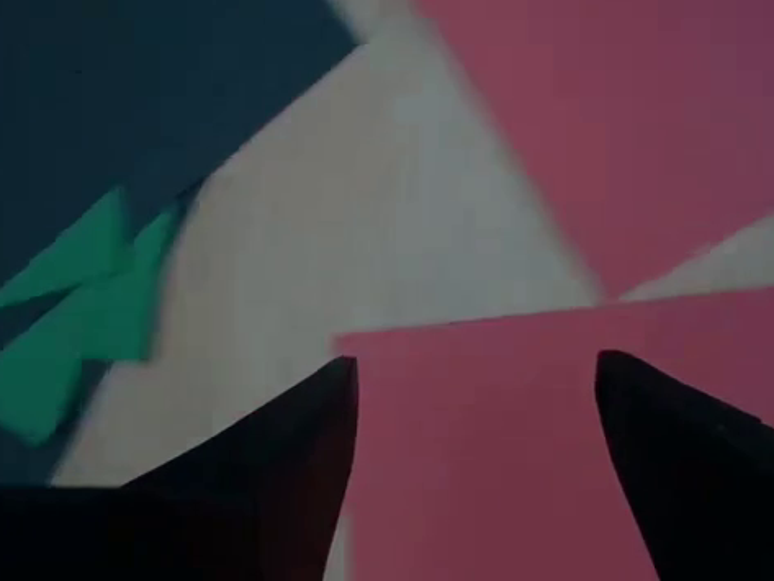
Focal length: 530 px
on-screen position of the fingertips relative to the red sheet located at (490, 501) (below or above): above
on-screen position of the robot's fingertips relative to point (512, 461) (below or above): above
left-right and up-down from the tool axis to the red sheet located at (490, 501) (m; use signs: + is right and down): 0.011, 0.067
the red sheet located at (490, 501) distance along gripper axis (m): 0.039
